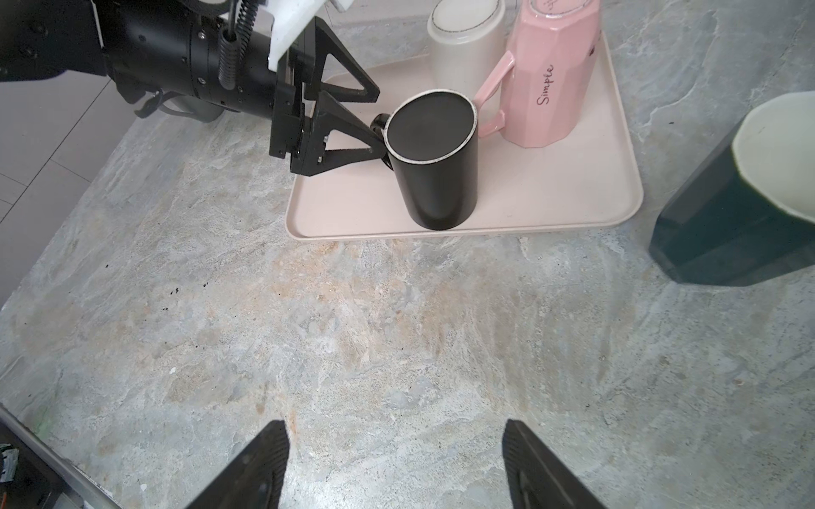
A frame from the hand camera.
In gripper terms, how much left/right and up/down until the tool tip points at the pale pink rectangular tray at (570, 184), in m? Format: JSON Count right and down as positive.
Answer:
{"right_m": 0.183, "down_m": -0.029}
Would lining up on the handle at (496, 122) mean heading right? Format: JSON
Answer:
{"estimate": true}
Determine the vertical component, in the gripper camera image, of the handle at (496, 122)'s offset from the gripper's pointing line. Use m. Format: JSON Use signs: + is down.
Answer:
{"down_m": -0.083}
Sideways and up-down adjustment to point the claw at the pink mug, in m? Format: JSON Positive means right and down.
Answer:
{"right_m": 0.130, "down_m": -0.121}
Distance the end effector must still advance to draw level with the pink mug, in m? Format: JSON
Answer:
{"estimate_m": 0.242}
